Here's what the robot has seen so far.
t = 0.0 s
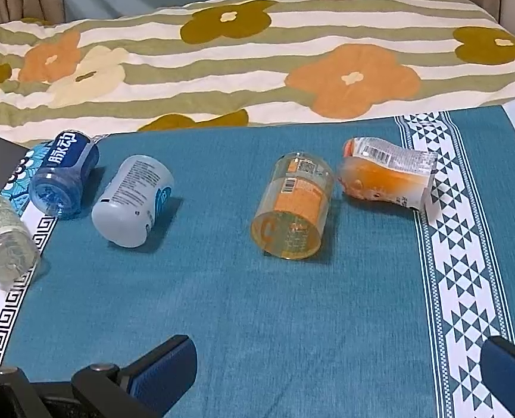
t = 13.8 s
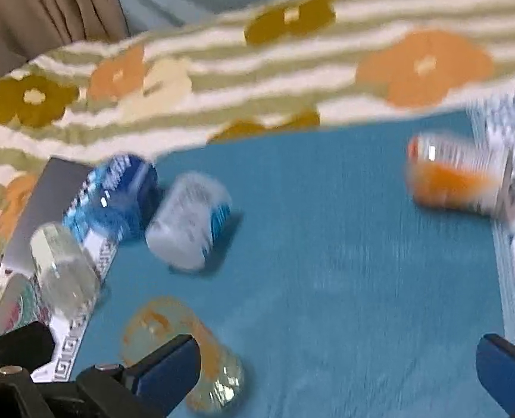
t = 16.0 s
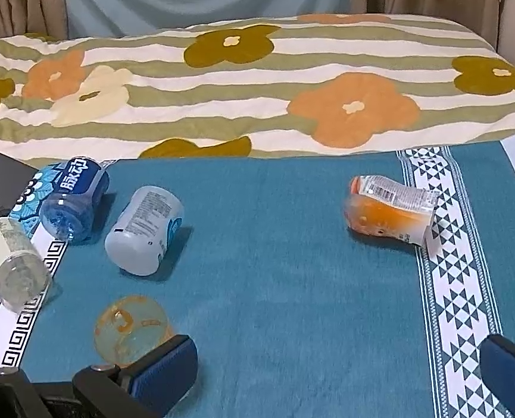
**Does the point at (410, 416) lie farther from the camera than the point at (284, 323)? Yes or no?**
No.

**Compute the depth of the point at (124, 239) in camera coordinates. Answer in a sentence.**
It's 40.6 centimeters away.

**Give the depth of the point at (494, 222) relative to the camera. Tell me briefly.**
Approximately 42.4 centimeters.

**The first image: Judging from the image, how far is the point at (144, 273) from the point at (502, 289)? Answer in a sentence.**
The distance is about 32.1 centimeters.

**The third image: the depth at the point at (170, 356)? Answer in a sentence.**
I'd estimate 11.0 centimeters.

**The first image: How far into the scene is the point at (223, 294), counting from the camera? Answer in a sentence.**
It's 37.5 centimeters away.

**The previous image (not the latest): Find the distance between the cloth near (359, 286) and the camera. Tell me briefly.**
34.1 centimeters from the camera.

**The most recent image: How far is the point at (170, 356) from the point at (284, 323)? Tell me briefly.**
28.2 centimeters

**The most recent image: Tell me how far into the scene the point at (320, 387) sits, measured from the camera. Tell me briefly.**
Depth: 33.1 centimeters.

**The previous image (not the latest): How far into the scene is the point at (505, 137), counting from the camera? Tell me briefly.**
Close to 38.6 centimeters.

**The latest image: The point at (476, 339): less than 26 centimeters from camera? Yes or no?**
No.

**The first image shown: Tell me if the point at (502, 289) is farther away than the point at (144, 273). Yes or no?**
No.

